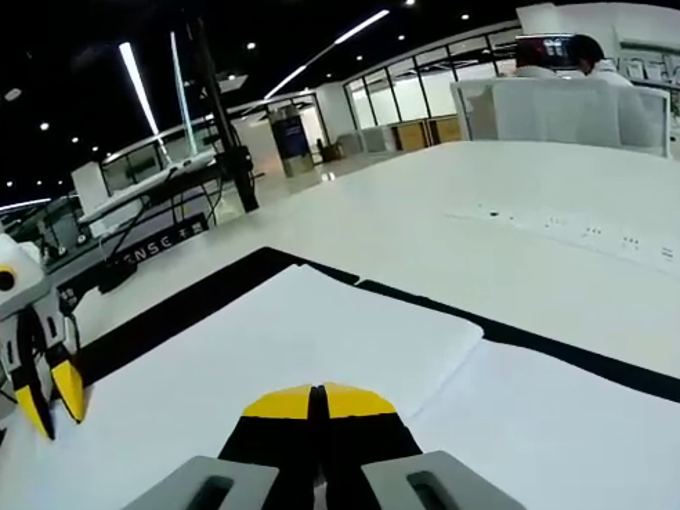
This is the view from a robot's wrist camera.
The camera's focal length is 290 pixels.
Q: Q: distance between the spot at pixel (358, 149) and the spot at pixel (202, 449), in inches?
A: 233.5 inches.
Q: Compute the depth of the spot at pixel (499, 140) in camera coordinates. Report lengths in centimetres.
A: 81.8 centimetres.
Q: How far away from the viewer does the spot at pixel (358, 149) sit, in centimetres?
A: 559.5 centimetres.
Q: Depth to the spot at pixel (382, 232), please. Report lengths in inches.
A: 12.6 inches.
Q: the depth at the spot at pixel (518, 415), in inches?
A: 3.7 inches.
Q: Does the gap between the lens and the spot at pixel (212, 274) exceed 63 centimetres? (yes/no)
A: No.
